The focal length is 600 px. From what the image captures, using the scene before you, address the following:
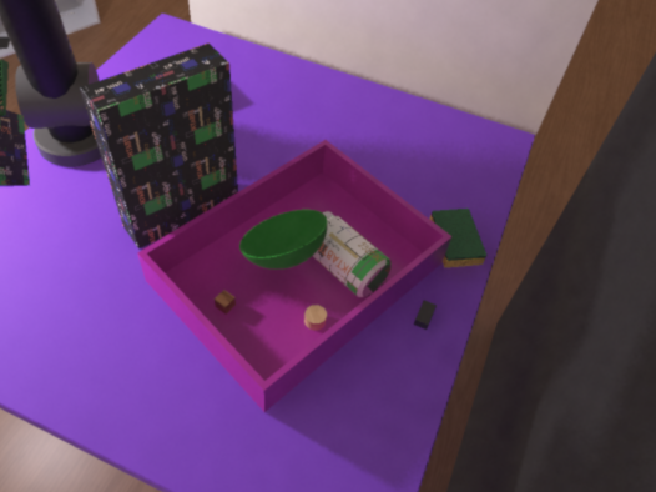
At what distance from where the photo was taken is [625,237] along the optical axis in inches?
31.17

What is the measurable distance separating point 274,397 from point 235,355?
8.6 centimetres

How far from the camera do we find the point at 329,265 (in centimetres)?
95.7

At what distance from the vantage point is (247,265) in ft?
3.28

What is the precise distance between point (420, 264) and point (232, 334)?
31.5 cm

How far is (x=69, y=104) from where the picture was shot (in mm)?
1022

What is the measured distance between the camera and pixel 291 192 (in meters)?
1.11

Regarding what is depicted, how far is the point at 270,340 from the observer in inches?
36.09

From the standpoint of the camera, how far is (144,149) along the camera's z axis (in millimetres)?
863

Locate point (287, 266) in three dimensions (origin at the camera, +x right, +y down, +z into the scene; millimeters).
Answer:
(-60, 31, 887)

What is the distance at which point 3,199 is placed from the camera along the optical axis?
105.1 centimetres

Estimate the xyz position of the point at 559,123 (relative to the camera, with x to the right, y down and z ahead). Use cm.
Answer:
(92.9, -49.3, 240.1)

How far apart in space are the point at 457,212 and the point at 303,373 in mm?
416

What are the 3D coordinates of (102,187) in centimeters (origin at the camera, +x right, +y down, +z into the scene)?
(-41.1, -10.6, 108.4)

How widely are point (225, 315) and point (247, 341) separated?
59 millimetres

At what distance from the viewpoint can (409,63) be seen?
1412mm

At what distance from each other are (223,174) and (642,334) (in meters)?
0.68

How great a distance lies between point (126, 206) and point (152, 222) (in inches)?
2.77
